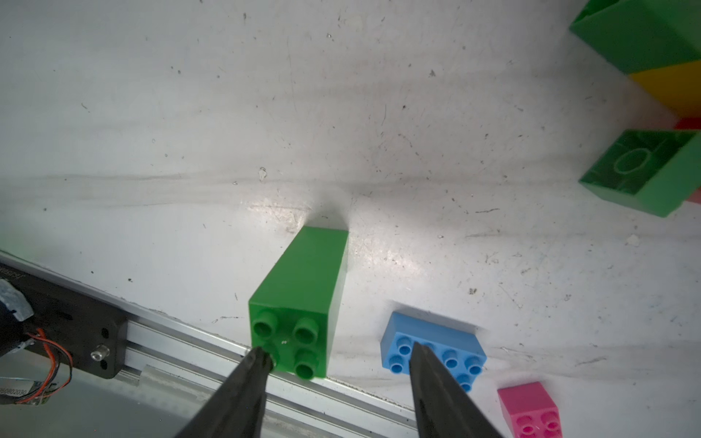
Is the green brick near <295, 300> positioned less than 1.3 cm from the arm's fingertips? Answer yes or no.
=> no
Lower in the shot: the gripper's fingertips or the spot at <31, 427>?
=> the spot at <31, 427>
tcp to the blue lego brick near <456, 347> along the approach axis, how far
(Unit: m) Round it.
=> 0.05
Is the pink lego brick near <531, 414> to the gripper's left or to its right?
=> right
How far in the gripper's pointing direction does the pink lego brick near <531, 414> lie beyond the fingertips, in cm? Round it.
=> 4
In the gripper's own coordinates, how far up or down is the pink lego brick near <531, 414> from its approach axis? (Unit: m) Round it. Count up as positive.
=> -0.11
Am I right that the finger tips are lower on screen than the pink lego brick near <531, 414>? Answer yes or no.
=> no
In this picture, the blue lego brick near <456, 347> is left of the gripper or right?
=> right
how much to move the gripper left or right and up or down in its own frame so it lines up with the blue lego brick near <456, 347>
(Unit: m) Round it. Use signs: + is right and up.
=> [0.08, -0.06]
